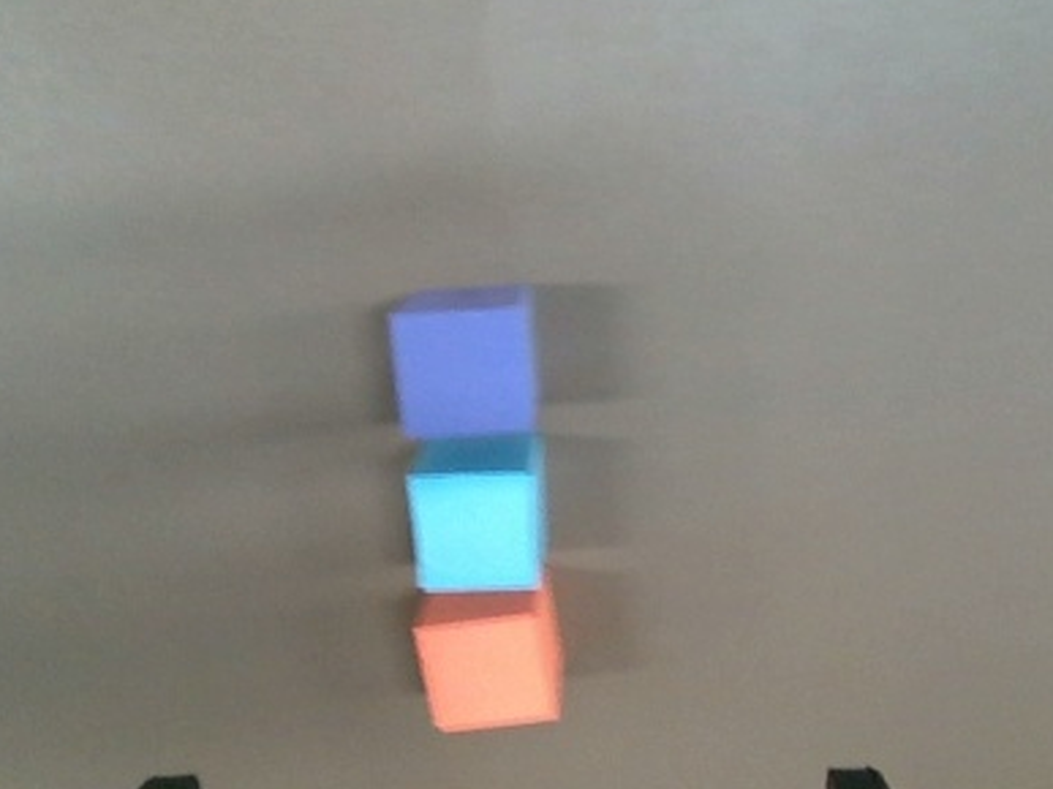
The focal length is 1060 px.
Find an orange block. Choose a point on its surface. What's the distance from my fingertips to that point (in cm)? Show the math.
Where the fingertips would meet: pixel (517, 787), depth: about 16.4 cm
Orange block: pixel (485, 643), depth: about 53.3 cm
Forward = object depth - fingertip depth = 53.3 - 16.4 = 36.9 cm
Right of the fingertips: about -4.0 cm
Down from the fingertips: about 6.1 cm
Total distance = sqrt(forward^2 + right^2 + down^2) = sqrt(36.9^2 + (-4.0)^2 + 6.1^2) = 37.6 cm
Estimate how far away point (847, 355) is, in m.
0.546
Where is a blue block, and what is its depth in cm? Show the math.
Pixel: (480, 534)
Opposite edges: (412, 515), (545, 511)
Span in pixels = sqrt((545 - 412)^2 + (515 - 511)^2) = 133 px
True span: about 6.5 cm
Distance = focal length * true span / span in pixels = 1060 * 6.5 / 133 = 51.8 cm
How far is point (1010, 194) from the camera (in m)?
0.519
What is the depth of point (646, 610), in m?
0.595
